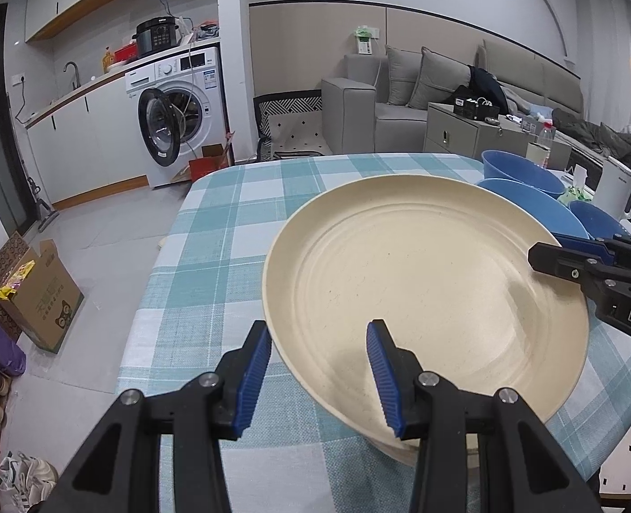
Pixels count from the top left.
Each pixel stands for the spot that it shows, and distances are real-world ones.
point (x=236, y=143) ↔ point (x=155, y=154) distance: 0.52 m
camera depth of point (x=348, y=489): 0.14 m
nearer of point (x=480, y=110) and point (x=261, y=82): point (x=480, y=110)
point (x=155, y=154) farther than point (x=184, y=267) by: 1.04 m
